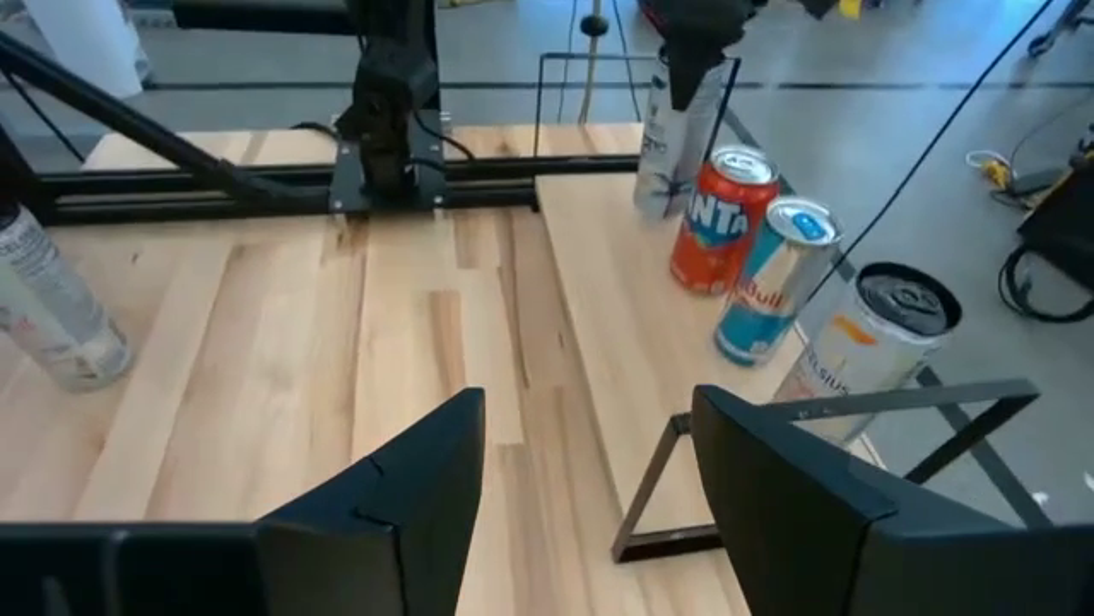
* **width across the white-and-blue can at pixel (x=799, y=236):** 49 mm
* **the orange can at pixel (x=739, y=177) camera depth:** 429 mm
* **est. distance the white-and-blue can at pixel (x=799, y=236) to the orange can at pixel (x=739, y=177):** 87 mm
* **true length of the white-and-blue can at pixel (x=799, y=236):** 136 mm
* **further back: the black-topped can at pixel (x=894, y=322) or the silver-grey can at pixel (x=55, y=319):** the silver-grey can
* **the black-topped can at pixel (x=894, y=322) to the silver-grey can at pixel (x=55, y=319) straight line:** 543 mm
